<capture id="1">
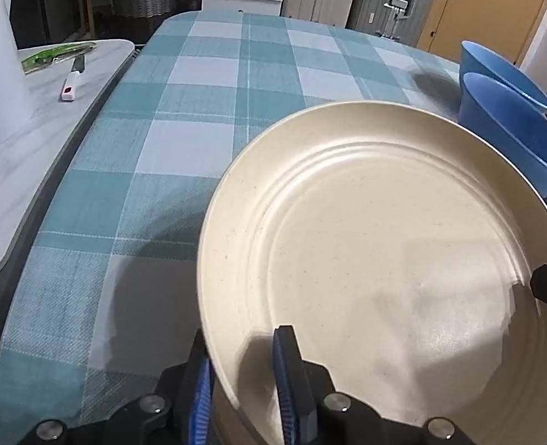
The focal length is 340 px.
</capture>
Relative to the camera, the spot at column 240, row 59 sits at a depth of 41 centimeters.
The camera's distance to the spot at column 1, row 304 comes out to 29 centimeters.
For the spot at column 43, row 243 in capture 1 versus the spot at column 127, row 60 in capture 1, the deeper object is the spot at column 127, row 60 in capture 1.
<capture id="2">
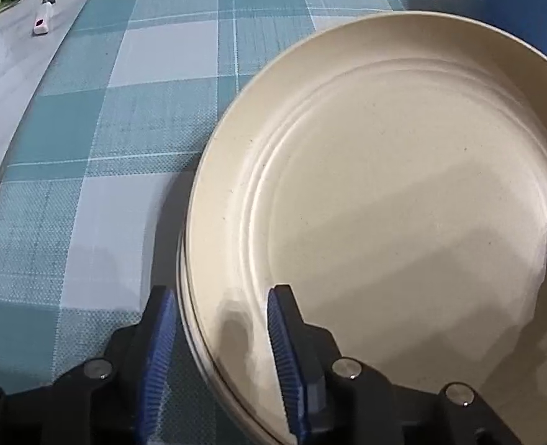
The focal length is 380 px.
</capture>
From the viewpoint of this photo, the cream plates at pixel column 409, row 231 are 16 centimeters away.
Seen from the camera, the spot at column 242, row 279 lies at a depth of 15 centimeters.
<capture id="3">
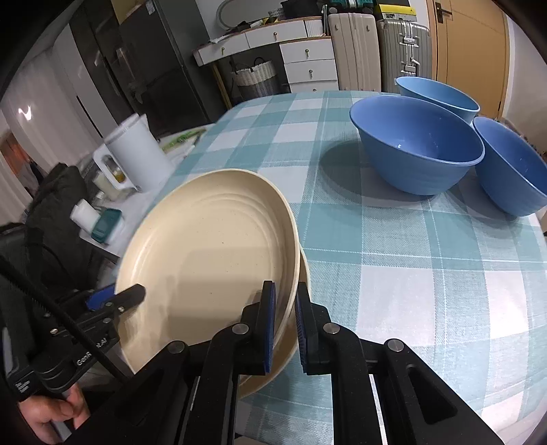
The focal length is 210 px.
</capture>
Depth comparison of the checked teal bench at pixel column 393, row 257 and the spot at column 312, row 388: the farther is the checked teal bench at pixel column 393, row 257.
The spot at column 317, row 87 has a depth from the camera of 120 centimeters.
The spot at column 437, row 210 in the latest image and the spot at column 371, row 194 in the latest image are 9 centimeters apart.
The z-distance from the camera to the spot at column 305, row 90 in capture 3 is 124 centimeters.
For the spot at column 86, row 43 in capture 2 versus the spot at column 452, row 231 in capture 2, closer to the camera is the spot at column 452, row 231 in capture 2.
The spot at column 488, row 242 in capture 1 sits 17 centimeters from the camera.
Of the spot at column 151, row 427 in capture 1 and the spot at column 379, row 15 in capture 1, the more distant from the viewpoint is the spot at column 379, row 15 in capture 1.
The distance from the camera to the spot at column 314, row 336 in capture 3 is 7 centimeters.
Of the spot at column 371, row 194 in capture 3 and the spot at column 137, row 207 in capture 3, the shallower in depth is the spot at column 371, row 194 in capture 3.
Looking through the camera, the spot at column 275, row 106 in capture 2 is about 17 centimeters away.
